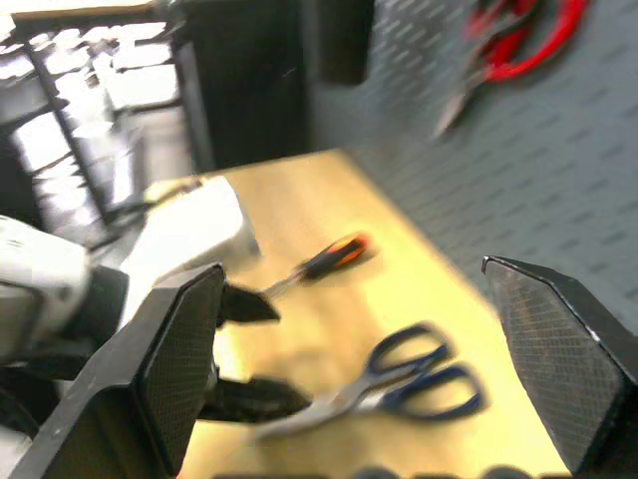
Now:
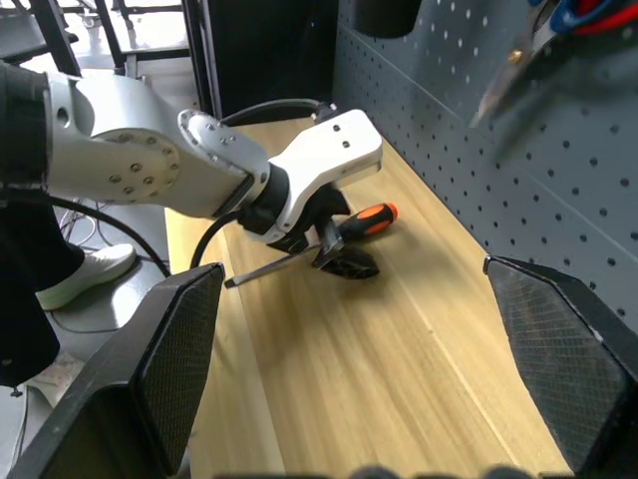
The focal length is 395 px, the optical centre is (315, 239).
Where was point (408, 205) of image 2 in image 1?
[381, 232]
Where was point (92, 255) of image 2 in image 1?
hidden
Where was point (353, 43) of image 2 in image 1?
[324, 87]
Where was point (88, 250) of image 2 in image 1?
hidden
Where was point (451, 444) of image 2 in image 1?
[423, 452]
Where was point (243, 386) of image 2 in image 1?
hidden
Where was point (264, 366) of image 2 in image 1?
hidden
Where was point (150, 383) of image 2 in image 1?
on the gripper
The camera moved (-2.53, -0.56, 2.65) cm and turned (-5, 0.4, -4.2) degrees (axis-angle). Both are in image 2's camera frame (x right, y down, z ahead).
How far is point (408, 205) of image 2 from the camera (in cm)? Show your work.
In image 1: (381, 232)
Lens distortion: small
Corrected for the turn = (381, 232) rotated by (5, -0.4, 4.2) degrees = (380, 202)
Parallax in x = 380 - 408 = -28 px
Pixels from centre = 380 - 315 = 65 px
Depth = (focal length * move right - pixels from centre * move ahead) / parallax = (395 * (-2.53) - 65 * 2.65) / (-28) = (-999.35 - 172.25) / (-28) = -1171.6 / (-28) = 41.8 cm
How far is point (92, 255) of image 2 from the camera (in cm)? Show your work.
In image 1: hidden, so can't triangulate
Depth by eye ≈ 106.6 cm
